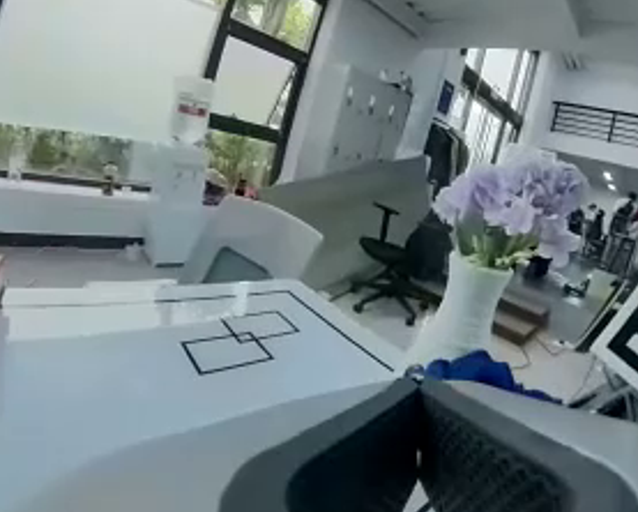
Looking at the pot at [471, 307] and the surface at [500, 44], what sits nearer the lens is the pot at [471, 307].
The distance separating the pot at [471, 307] and the surface at [395, 63] is roughly 3.85 m.
The depth at the surface at [528, 506] is 0.06 m.
Relative to the camera, the surface at [392, 3] is deeper than the surface at [434, 330] by 2.66 m.
The depth of the surface at [249, 118] is 3.21 m.
